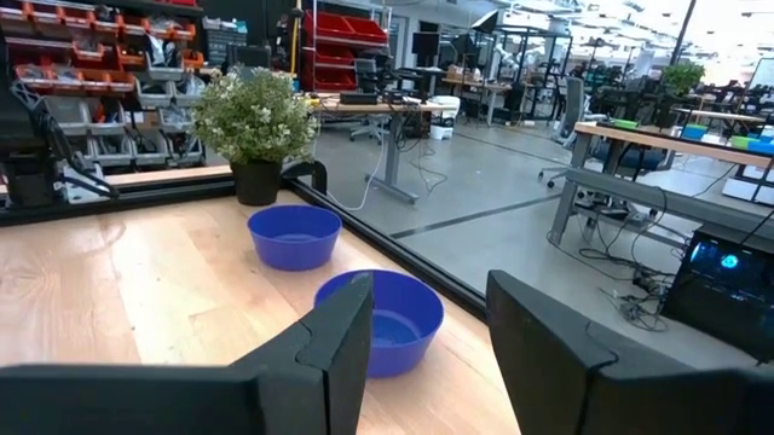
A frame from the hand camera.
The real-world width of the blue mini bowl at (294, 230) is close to 0.101 metres.
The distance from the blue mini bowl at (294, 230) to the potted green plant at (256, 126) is 0.164 metres.
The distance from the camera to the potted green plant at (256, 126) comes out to 0.570 metres.
